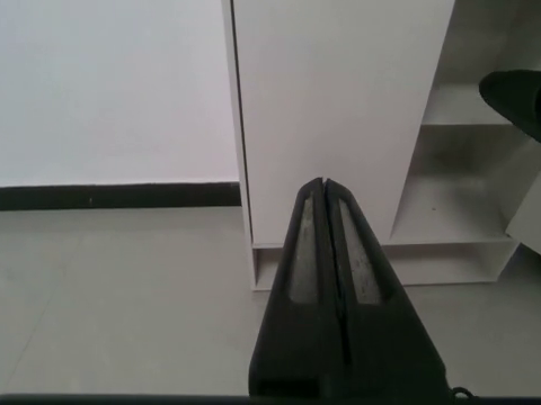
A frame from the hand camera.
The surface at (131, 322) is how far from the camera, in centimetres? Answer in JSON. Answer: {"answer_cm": 62.2}
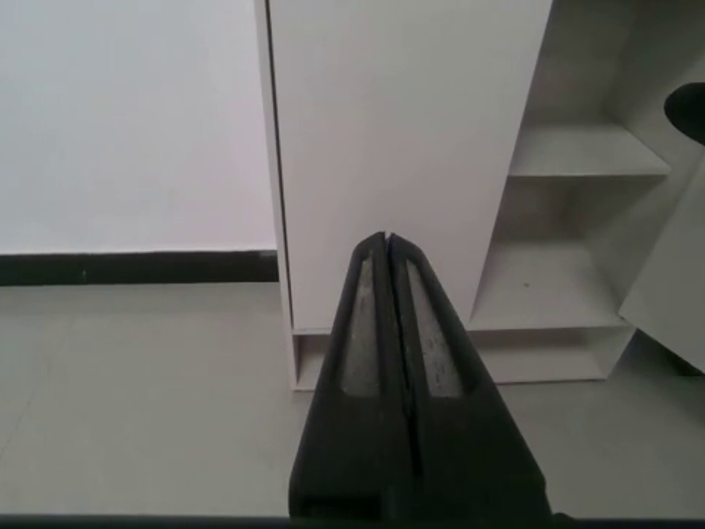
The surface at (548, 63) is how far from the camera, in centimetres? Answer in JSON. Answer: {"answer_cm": 62.4}
